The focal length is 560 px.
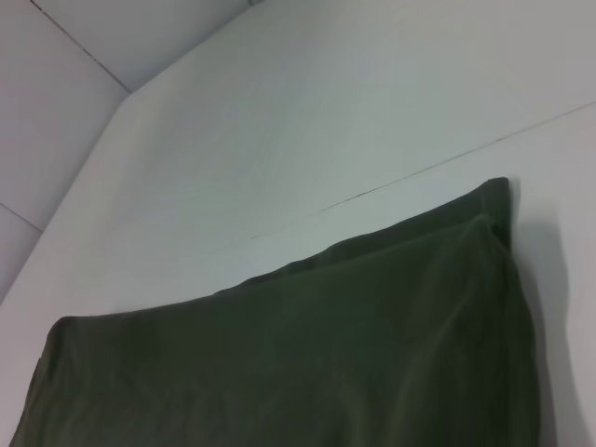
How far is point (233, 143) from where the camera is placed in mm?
683

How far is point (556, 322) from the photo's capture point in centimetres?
27.5

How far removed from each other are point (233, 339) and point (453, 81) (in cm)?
26.9

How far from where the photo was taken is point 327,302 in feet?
1.253

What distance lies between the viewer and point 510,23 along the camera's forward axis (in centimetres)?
45.4

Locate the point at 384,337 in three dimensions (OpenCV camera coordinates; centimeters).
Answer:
(4.7, 6.5, 32.9)

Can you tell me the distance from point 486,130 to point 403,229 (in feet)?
0.300

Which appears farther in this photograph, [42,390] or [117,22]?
[117,22]

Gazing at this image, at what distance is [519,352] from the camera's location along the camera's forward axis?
0.899 feet

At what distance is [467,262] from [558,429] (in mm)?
101

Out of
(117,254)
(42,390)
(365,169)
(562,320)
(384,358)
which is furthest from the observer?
(117,254)

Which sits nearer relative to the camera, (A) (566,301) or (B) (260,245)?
(A) (566,301)

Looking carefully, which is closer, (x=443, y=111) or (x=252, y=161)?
(x=443, y=111)

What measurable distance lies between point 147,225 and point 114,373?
231mm

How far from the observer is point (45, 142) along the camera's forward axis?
3.493ft

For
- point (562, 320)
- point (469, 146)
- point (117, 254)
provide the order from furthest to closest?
point (117, 254)
point (469, 146)
point (562, 320)

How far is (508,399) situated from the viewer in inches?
10.35

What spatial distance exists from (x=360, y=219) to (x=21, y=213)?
78.7 cm

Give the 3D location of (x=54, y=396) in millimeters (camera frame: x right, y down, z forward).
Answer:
(-243, 167, 558)

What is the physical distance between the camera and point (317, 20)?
2.465 feet

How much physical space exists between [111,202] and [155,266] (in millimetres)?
286

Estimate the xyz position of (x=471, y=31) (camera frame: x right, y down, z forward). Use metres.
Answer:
(0.144, -0.166, 0.486)

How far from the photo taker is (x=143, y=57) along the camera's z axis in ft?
3.741
